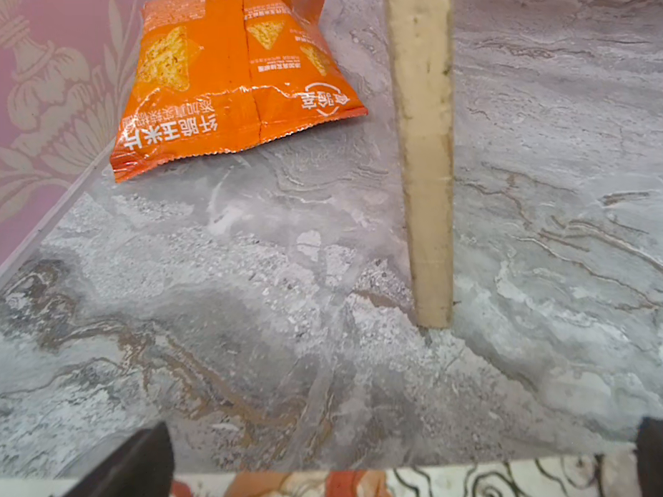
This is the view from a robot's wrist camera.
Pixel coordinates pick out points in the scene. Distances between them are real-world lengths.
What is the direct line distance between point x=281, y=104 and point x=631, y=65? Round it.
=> 21cm
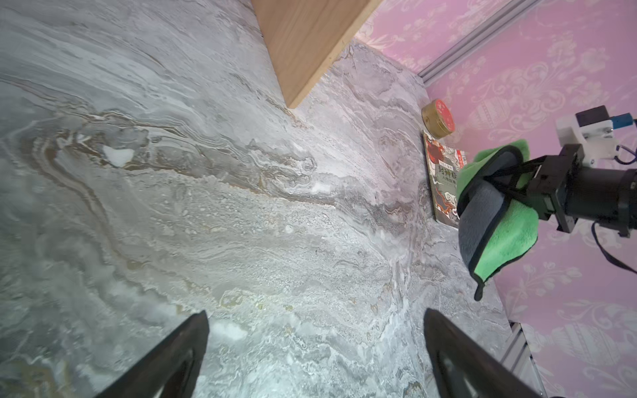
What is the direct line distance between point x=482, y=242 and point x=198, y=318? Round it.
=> 34cm
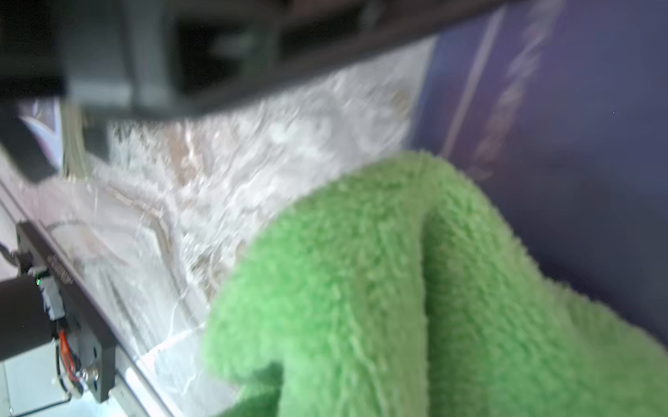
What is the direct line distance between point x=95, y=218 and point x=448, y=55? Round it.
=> 25cm
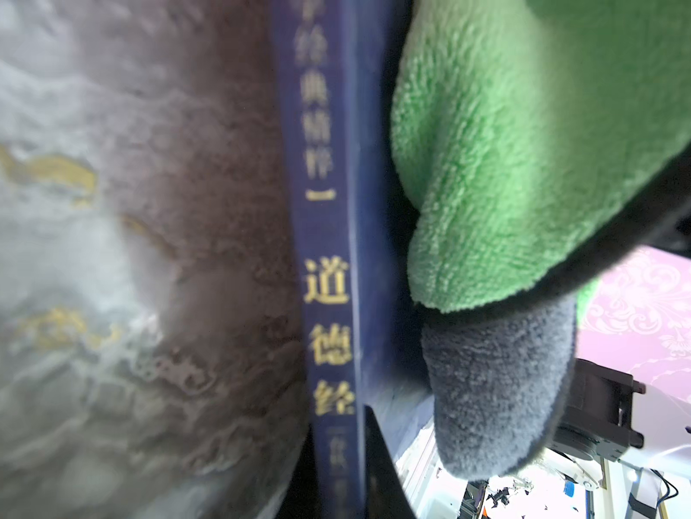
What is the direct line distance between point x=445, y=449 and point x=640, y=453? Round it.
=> 34cm
